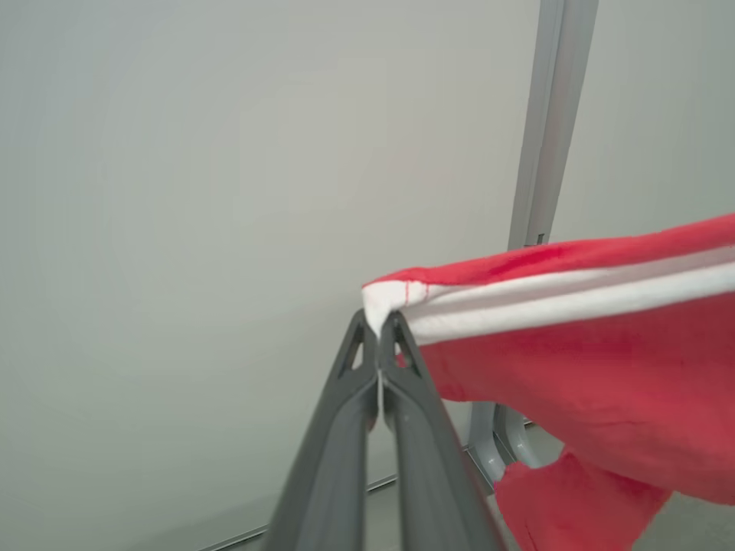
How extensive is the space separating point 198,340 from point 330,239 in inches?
6.82

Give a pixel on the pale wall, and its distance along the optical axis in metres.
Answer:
(127,230), 0.321 metres

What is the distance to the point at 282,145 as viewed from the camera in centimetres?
33.1

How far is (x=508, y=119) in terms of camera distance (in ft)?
1.307

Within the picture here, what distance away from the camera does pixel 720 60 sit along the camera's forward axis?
0.454 meters

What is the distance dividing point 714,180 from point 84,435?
944 mm

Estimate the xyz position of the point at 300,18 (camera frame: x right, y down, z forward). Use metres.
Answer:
(-0.051, -0.196, 0.291)

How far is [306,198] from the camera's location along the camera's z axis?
1.186ft

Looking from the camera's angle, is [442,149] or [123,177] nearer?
[123,177]

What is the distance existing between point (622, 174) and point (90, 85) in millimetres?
590

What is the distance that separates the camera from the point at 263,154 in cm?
33.0

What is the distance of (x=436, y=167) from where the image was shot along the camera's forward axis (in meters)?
0.394

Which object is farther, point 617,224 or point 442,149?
point 617,224

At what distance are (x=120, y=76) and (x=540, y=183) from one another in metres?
0.434

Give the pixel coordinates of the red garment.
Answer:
[623,383]

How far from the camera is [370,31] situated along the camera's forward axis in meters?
0.312

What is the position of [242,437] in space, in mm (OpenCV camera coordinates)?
(-162, 210, 481)

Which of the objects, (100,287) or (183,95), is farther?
(100,287)

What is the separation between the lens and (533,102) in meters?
0.401
